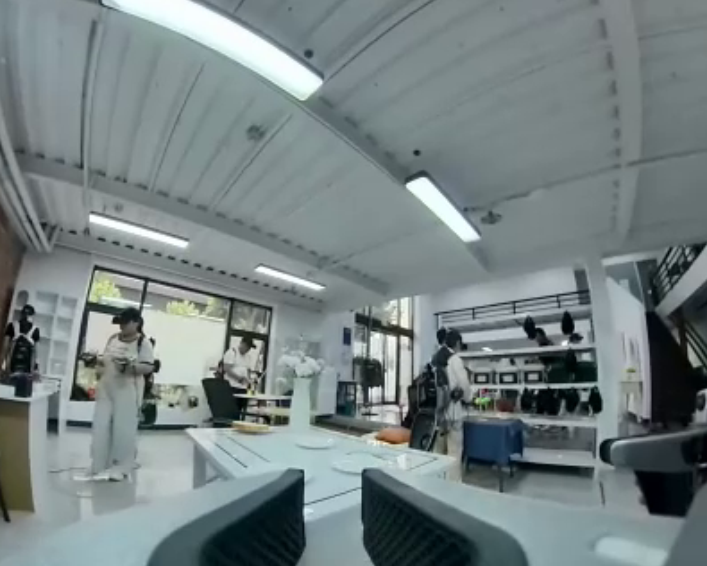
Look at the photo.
Which is further into the scene, the distant table at pixel (x=283, y=455) or point (x=210, y=357)?
point (x=210, y=357)
Which lies at a shorter distance from the camera: point (x=407, y=104) or point (x=577, y=337)?
point (x=407, y=104)
Determine whether point (x=401, y=221) is positioned at a distance of less than 700 centimetres from the camera.
yes
Which of point (x=330, y=328) or point (x=532, y=362) is the shorter distance from the camera?
point (x=532, y=362)
Distance of point (x=188, y=249) from the lens? Use cm. A rough figure will do. Don't use digits.
three hundred eighty-seven centimetres
How far is point (x=401, y=221) to the distant table at pixel (x=283, y=455)? Use cm. A rough figure will do. Don't use digits.
two hundred ninety-four centimetres
Measure point (x=407, y=104) to point (x=330, y=328), straight line. Use cm. A rough figure will do. Don't use digits.
four hundred sixty-five centimetres
